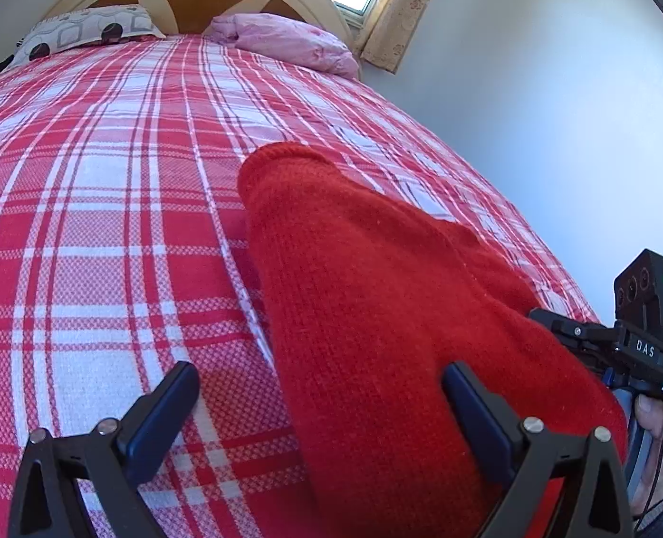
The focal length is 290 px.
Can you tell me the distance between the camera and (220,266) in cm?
15.0

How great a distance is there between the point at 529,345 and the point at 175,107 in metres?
0.403

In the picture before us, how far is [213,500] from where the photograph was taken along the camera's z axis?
7.4 cm

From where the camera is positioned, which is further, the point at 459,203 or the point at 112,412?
the point at 459,203

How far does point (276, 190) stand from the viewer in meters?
0.135

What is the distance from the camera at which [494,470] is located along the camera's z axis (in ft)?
0.199

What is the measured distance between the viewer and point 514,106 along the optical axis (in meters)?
1.045

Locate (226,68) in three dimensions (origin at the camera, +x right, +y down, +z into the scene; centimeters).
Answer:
(-22.6, -45.4, 50.5)

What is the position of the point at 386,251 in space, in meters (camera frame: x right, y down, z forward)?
(0.026, -0.008, 0.137)

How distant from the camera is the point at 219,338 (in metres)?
0.123

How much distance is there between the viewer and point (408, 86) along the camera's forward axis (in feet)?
5.033

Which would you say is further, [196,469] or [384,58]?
[384,58]

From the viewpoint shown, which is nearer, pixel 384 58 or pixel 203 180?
pixel 203 180

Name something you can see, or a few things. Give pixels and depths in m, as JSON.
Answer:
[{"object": "plaid bed", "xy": [89, 242], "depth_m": 0.119}]

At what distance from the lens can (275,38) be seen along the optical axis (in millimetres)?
770

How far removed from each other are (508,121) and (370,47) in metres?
0.822

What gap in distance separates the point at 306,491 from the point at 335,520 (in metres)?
0.024

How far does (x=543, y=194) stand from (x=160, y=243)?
4.505 feet
